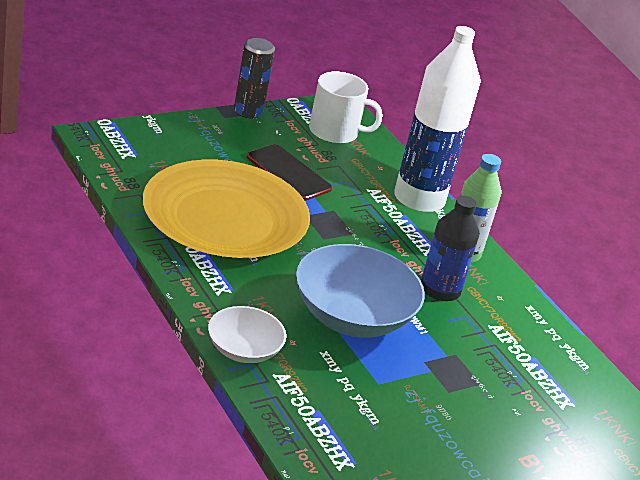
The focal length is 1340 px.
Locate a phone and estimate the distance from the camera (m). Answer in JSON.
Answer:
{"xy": [290, 171], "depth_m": 2.207}

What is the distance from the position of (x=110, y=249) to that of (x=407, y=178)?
1.47 meters

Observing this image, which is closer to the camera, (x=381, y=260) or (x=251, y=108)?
(x=381, y=260)

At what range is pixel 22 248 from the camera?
3.41 m

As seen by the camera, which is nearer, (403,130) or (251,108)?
(251,108)

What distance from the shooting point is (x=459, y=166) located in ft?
13.55

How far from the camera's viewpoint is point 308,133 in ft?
7.65

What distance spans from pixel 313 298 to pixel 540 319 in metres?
0.35

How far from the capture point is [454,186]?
4031mm

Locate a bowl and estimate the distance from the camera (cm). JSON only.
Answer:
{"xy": [246, 334], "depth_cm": 185.7}

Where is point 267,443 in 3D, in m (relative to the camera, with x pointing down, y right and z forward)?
(0.258, -0.067, 1.698)

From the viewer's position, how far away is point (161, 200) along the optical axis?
206.4 centimetres

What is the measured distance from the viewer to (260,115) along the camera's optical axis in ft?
7.68

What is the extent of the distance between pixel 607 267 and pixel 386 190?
5.768 ft

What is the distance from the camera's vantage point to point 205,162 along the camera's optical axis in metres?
2.15

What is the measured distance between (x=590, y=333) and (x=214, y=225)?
1767mm

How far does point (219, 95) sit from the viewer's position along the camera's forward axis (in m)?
4.21

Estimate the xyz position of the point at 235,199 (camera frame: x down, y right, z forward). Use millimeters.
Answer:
(-64, -134, 2119)

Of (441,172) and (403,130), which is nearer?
(441,172)
